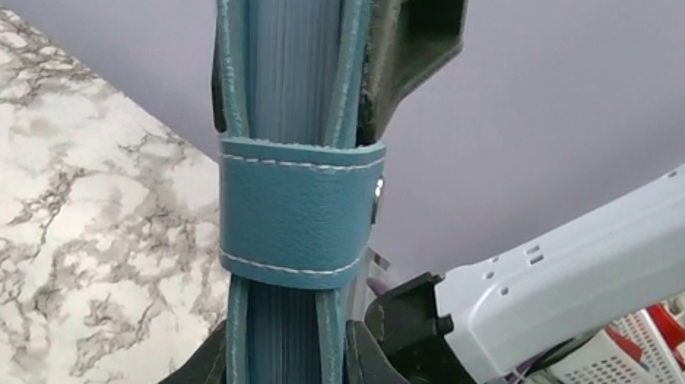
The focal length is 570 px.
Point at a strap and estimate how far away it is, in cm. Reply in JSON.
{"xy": [297, 203], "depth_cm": 9.3}
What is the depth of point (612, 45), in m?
0.545
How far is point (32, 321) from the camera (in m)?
0.351
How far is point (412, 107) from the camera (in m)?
0.600
